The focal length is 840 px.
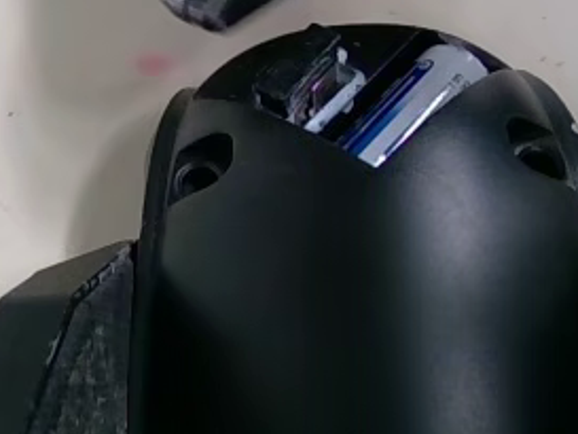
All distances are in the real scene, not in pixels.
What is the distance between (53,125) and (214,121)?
0.158 ft

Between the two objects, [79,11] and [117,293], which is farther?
[79,11]

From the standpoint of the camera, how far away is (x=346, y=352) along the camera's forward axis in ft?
0.278

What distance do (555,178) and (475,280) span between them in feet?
0.069

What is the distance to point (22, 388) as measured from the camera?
6.3 cm

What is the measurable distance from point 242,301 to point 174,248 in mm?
11

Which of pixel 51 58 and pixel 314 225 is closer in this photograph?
pixel 314 225

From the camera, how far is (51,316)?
0.233 ft

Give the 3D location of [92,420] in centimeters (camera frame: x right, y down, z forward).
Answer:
(-1.7, 1.8, 7.4)

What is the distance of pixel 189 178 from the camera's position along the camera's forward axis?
10.1cm

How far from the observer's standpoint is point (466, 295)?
88 mm

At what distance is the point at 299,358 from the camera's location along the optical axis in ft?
0.278

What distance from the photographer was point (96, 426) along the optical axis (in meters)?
0.076

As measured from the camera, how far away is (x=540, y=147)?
0.333ft

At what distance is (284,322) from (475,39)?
0.080 m

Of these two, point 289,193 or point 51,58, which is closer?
point 289,193

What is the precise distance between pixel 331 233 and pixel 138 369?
2.5cm

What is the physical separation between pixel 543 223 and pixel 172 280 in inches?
1.65

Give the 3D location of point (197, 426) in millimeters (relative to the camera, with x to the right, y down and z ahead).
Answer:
(-9, 20, 83)

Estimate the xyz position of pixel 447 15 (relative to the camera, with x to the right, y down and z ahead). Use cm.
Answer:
(2.9, -3.6, 14.9)

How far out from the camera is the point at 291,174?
0.095m
